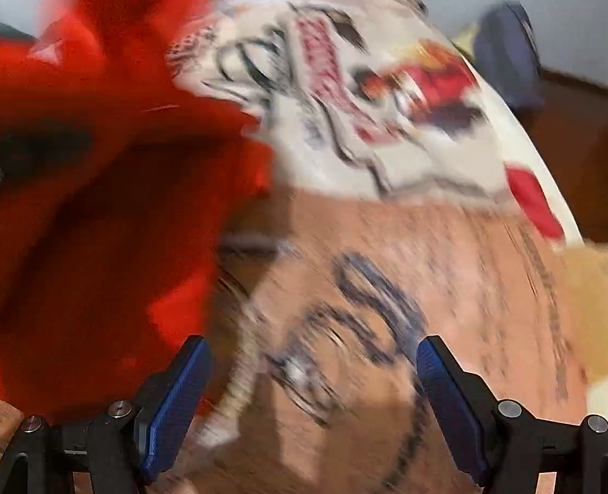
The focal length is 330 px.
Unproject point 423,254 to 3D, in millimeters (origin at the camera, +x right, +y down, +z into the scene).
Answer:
(78, 4, 206)

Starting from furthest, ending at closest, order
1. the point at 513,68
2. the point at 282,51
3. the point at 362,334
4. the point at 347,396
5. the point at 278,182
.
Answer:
the point at 513,68 → the point at 282,51 → the point at 278,182 → the point at 362,334 → the point at 347,396

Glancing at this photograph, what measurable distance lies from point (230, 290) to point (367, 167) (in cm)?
13.4

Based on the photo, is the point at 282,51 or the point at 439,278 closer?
the point at 439,278

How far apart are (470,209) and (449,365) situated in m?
0.175

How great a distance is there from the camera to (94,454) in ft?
0.170

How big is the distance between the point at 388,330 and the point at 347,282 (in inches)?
1.53

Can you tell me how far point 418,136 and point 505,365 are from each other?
0.794 feet

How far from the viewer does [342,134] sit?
254 millimetres

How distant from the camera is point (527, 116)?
1024 mm

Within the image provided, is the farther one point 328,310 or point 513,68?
point 513,68

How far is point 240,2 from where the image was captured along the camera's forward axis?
0.430m

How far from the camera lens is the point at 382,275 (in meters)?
0.205

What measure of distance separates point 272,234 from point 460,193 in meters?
0.150

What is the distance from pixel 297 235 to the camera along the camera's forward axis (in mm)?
220

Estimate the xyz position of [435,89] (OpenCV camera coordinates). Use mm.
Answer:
(153, -186, 337)

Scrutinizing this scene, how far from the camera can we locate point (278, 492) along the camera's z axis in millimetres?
127

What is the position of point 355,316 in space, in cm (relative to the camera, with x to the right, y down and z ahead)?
(3.1, 4.1, 19.3)

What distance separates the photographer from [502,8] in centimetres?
84.4

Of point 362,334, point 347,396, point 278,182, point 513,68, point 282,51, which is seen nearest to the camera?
point 347,396

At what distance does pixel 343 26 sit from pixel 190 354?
0.411 metres

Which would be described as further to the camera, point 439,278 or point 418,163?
point 418,163

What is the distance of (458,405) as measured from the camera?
7.3 centimetres
